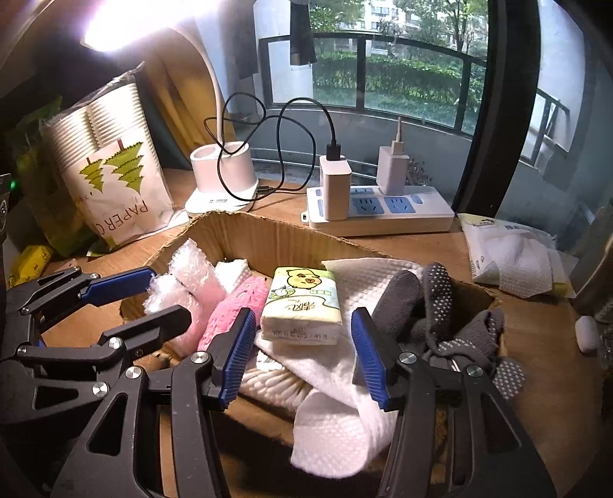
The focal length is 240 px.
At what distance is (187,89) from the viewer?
0.257 meters

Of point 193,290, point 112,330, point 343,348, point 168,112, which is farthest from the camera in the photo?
point 168,112

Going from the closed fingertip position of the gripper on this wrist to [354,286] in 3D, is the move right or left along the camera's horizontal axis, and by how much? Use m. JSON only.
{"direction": "right", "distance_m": 0.035}

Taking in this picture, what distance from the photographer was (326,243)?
175 mm

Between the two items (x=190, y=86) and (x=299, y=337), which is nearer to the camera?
(x=299, y=337)

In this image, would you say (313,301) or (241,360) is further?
(313,301)

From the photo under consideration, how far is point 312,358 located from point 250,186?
0.879 feet

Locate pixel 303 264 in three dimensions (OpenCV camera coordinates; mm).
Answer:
(1, 12, 198)

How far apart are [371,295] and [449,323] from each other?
0.058 meters

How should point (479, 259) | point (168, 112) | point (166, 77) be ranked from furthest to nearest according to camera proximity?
1. point (168, 112)
2. point (166, 77)
3. point (479, 259)

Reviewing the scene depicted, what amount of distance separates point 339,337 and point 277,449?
0.331 ft

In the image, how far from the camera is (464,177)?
34.4cm

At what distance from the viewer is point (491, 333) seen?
0.103 metres

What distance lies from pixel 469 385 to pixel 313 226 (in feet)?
0.734

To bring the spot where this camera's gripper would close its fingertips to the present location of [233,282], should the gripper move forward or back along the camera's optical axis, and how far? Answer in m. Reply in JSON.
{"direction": "forward", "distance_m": 0.061}

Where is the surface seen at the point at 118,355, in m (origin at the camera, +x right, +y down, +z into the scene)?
(-0.081, 0.046, 0.072)

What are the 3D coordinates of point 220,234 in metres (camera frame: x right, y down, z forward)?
(-0.081, -0.016, 0.222)

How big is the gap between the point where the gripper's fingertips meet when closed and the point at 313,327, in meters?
0.010

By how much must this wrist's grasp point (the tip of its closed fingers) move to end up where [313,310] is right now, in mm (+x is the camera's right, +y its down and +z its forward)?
(5, -1, 7)

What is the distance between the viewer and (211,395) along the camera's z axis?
0.204 ft

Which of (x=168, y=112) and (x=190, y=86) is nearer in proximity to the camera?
(x=190, y=86)

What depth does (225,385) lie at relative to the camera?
0.069m

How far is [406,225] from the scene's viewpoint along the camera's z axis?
0.263m

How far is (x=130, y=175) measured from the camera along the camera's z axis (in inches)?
8.80

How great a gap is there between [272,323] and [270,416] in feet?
0.258

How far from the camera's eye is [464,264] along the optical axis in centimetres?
23.3

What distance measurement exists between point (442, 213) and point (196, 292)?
0.939 ft
